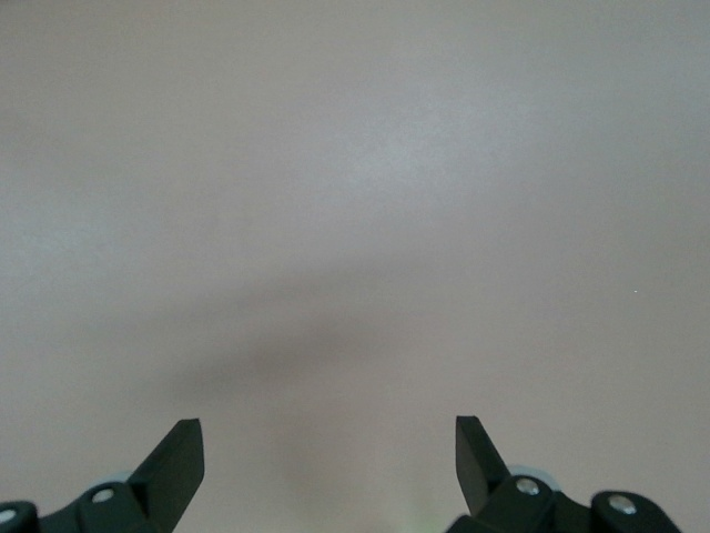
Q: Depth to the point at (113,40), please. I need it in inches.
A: That's 22.8 in.
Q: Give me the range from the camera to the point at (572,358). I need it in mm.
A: It's about 636 mm away.
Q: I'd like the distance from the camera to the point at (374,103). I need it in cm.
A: Maybe 59.0 cm.
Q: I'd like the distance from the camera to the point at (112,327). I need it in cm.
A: 63.2 cm or so.
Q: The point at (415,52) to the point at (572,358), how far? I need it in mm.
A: ~494 mm
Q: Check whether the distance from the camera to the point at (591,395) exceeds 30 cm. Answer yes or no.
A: Yes
